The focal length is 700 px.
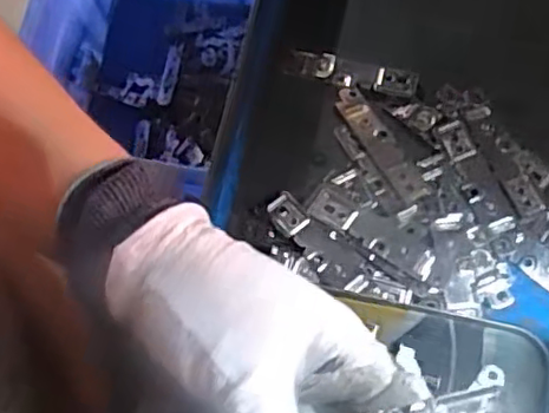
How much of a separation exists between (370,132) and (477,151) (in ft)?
0.218

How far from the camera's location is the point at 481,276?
40.1 cm

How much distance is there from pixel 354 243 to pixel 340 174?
0.048 meters

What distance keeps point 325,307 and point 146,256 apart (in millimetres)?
71

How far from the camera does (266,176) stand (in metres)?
0.448

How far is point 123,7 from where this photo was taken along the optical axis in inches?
41.14

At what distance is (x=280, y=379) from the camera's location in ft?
0.819

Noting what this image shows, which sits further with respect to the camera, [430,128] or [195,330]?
[430,128]

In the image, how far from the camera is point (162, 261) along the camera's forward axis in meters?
0.259

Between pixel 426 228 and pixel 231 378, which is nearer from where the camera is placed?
pixel 231 378

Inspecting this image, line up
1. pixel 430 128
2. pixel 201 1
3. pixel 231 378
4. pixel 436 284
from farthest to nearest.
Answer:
1. pixel 201 1
2. pixel 430 128
3. pixel 436 284
4. pixel 231 378

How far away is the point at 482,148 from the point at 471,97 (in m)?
0.038

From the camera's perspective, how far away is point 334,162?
1.445 feet

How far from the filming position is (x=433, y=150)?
1.433 ft

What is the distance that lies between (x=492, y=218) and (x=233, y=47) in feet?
2.275

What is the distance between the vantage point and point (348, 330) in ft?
0.887

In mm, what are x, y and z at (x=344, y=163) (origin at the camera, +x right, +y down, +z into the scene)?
(43, -27, 438)

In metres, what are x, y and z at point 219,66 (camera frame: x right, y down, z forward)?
(-0.081, -0.204, 1.031)

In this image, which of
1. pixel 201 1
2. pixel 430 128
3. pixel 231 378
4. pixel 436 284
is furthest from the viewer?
pixel 201 1

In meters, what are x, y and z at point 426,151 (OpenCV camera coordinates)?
(0.094, -0.034, 0.437)

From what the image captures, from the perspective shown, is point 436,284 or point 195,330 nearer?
point 195,330

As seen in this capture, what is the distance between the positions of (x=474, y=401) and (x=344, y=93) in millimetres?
248

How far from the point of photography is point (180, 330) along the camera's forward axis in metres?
0.254
